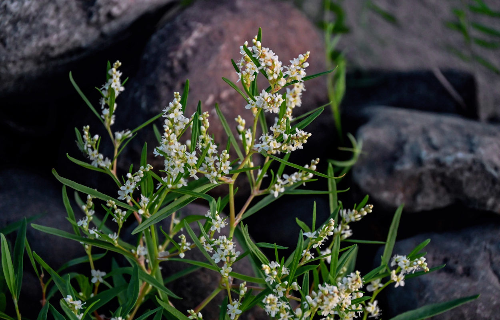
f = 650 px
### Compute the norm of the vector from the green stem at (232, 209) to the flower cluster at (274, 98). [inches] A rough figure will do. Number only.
3

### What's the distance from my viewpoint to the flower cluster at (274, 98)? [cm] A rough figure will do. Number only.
33

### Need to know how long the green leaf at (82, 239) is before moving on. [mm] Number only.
59

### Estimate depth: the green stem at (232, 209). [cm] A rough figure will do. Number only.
37

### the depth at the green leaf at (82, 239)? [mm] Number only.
361

